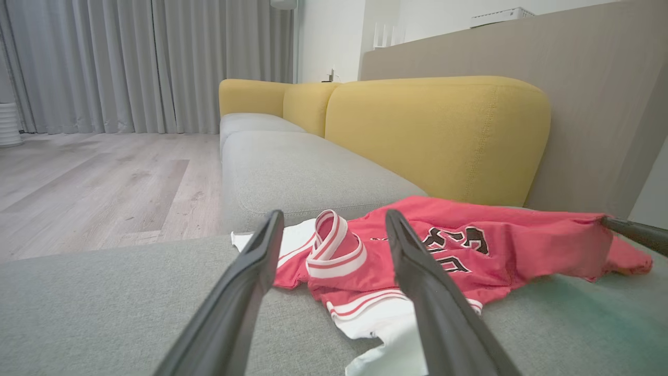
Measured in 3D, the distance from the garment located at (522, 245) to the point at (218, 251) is 1.2 feet.
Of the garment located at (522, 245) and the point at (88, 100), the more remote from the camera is the point at (88, 100).
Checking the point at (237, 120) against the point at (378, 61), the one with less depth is the point at (378, 61).
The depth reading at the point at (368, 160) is 3.4 feet.
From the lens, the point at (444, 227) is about 1.3 feet away.
